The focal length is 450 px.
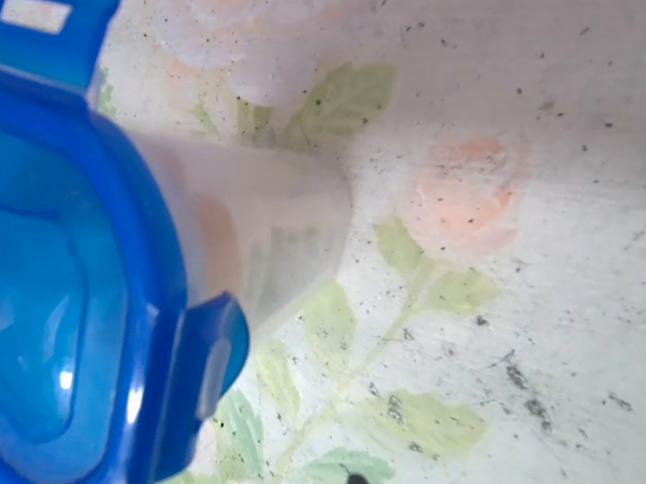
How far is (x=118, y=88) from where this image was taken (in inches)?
9.61

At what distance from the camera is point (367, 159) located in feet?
0.685

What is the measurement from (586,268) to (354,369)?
0.339 ft

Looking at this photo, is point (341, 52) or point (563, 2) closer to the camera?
point (563, 2)

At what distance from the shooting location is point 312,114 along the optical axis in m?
0.213

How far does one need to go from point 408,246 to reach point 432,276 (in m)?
0.016

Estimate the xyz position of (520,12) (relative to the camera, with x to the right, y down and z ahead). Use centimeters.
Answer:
(7.2, -8.1, 18.4)

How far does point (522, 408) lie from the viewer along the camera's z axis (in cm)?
20.6

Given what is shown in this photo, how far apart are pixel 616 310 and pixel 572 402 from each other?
0.038 meters

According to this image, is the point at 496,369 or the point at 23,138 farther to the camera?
the point at 496,369

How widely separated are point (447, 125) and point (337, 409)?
13.6 centimetres

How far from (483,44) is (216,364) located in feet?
0.523

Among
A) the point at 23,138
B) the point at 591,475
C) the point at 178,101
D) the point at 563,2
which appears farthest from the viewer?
the point at 178,101

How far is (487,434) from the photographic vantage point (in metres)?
0.212

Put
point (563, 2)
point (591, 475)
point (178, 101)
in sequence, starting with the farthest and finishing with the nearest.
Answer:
point (178, 101) > point (591, 475) > point (563, 2)

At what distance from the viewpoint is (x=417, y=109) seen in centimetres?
20.0

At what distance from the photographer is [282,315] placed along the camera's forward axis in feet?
0.684

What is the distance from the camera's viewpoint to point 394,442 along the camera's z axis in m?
0.225

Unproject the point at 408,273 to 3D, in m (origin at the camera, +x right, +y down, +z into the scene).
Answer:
(0.036, 0.013, 0.211)

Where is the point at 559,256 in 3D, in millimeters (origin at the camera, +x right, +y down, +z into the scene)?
(89, 5, 193)

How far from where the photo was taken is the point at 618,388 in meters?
0.194

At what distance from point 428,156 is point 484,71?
0.119ft
